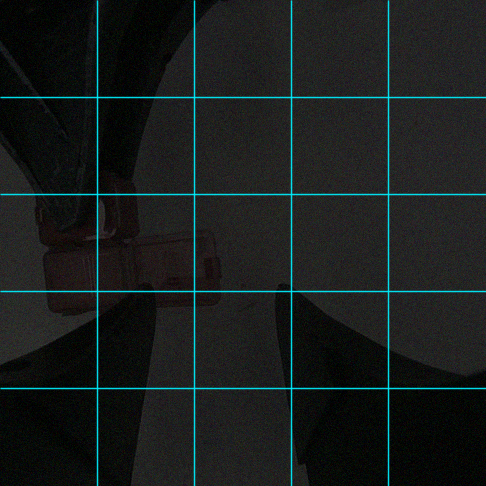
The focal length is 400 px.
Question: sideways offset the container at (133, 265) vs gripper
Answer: Around 35mm to the left.

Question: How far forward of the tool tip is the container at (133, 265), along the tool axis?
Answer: 16mm forward.

